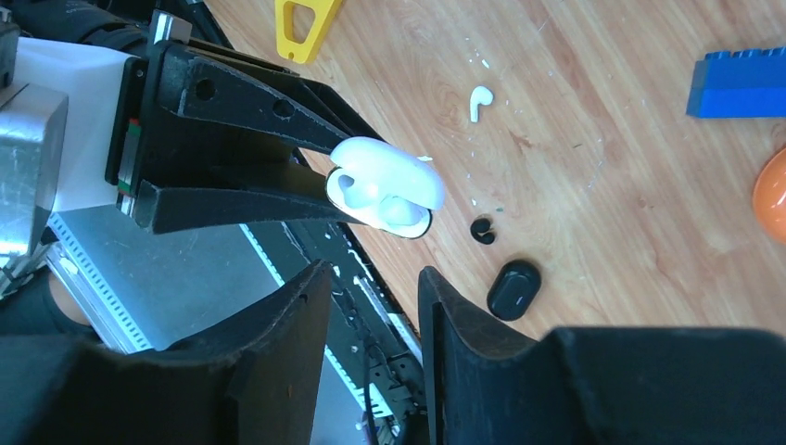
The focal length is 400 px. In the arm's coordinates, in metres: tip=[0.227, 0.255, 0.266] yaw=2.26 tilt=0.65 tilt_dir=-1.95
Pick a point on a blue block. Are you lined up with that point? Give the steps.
Blue block: pixel (738, 88)
Spot straight below the gripper: (477, 160)
Gap right in the image ~ 0.174 m
Gap up in the image ~ 0.064 m
Image right, in the arm's axes = (cos(yaw), sin(yaw)) = (cos(2.26), sin(2.26)) = (-0.636, 0.772)
Image up, in the arm's axes = (-sin(yaw), cos(yaw)) = (-0.772, -0.636)
Move = gap right * image right + gap up * image up = 0.174 * (-0.636, 0.772) + 0.064 * (-0.772, -0.636) = (-0.160, 0.094) m
New position = tip + move = (0.227, 0.255) + (-0.160, 0.094) = (0.067, 0.349) m
Length of the move = sqrt((-0.160)**2 + 0.094**2) = 0.186 m
Lined up (within 0.02 m)? 0.186 >= 0.02, so no
